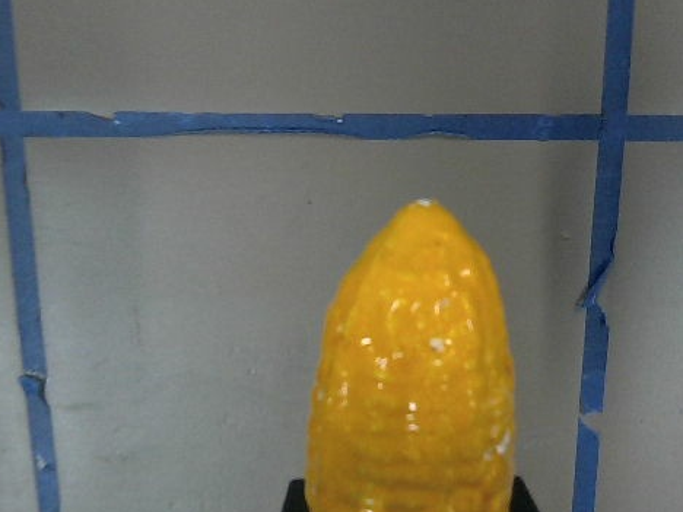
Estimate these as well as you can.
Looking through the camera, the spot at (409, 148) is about 10.5 inches away.
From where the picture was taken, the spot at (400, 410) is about 5.4 inches away.
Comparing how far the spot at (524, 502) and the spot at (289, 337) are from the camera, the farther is the spot at (289, 337).
